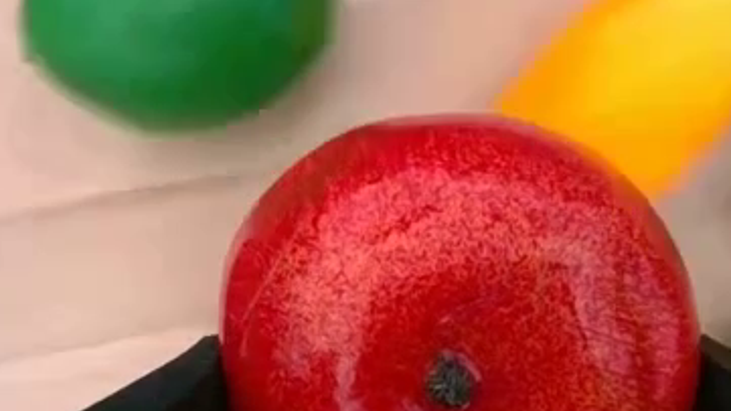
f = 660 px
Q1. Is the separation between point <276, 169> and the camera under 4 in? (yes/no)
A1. No

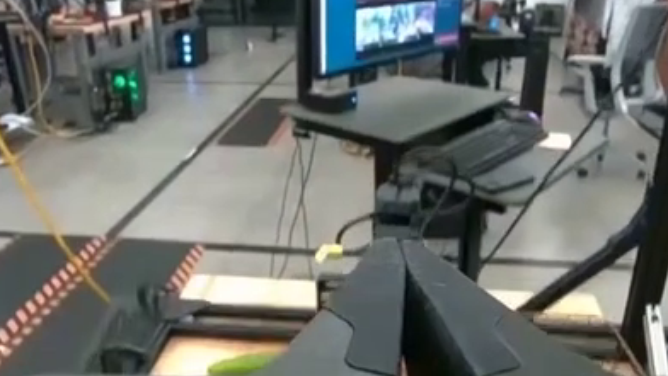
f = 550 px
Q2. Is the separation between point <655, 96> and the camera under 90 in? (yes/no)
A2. No

